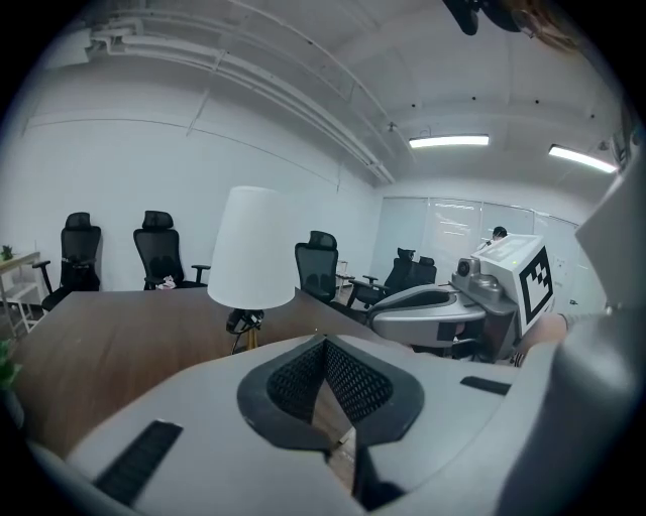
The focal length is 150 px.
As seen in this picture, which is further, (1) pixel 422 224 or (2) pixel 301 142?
(1) pixel 422 224

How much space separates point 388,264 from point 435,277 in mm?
1054

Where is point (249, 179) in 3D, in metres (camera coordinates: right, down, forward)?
(-0.906, -1.015, 1.667)

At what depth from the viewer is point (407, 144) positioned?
81.58 inches

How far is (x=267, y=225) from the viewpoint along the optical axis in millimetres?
202

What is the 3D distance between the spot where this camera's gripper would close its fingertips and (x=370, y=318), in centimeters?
5.2

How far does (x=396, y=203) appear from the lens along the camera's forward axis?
3.143 meters

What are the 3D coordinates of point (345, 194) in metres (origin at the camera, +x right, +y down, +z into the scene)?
(0.456, -1.327, 2.846)

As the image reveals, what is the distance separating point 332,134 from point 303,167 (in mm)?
684

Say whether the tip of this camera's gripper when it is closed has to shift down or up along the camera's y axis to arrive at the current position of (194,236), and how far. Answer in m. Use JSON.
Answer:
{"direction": "up", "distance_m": 0.324}

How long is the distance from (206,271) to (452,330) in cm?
198.5

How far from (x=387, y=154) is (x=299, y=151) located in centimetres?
222.8

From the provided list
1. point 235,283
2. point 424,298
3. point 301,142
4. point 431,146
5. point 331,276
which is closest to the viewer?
point 424,298

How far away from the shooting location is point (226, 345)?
0.357 metres

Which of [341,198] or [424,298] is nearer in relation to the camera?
[424,298]

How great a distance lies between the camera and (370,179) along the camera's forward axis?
341.9 cm

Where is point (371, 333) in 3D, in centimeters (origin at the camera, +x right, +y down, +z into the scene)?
(19.4, 28.5, 55.3)

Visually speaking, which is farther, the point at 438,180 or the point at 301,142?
the point at 438,180

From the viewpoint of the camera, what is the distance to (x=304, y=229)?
7.753ft

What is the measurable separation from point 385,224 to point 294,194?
2.230 meters

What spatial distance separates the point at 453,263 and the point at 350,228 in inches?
84.06

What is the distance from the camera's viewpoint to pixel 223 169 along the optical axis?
1428mm

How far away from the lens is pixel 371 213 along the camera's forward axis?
3600 mm

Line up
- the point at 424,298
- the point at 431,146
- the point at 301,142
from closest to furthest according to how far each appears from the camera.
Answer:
the point at 424,298 < the point at 301,142 < the point at 431,146

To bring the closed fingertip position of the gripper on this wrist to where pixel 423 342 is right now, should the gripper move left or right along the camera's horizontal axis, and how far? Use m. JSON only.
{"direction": "right", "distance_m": 0.081}

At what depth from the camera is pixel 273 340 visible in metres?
0.428

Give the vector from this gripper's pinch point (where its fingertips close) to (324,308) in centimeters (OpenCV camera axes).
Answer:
(0.1, 17.6, 59.8)
